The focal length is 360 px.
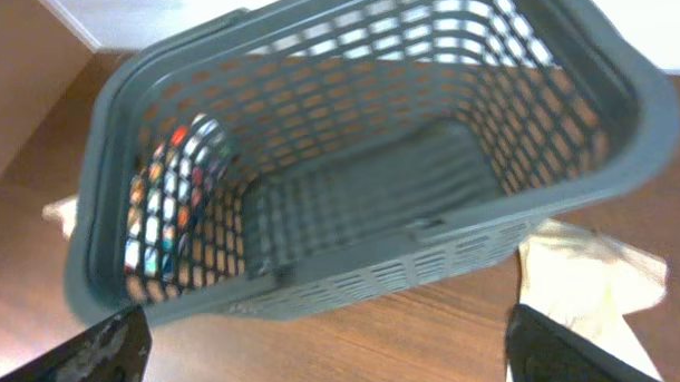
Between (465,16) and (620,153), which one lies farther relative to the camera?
(465,16)

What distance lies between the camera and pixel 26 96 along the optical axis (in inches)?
33.04

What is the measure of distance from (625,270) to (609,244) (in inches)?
2.35

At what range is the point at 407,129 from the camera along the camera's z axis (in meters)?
0.552

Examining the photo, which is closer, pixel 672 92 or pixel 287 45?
pixel 672 92

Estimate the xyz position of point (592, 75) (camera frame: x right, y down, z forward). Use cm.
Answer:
(17.9, -8.2, 25.8)

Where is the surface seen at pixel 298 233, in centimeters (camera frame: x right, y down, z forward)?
(-6.1, 6.1, 52.2)

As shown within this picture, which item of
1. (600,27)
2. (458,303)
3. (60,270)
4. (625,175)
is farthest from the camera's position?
(60,270)

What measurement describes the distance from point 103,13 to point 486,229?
3.323ft

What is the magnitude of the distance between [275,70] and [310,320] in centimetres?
32.6

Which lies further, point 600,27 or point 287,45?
point 287,45

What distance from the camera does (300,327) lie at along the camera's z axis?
1.594 ft

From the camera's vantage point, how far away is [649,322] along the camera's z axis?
39.7 cm

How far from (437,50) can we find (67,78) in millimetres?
961

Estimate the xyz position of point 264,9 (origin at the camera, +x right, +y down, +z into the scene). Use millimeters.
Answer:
(-81, -195, 384)

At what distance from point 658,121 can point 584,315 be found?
24.5 cm

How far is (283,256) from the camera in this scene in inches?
20.08

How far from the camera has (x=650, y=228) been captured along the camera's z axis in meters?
0.439

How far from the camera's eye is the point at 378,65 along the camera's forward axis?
45.7 cm

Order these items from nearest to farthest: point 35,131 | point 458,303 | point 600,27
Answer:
point 600,27 → point 458,303 → point 35,131

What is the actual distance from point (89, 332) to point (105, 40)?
113.1 centimetres

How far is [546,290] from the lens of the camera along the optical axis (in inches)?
16.26

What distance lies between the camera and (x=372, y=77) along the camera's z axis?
470 millimetres
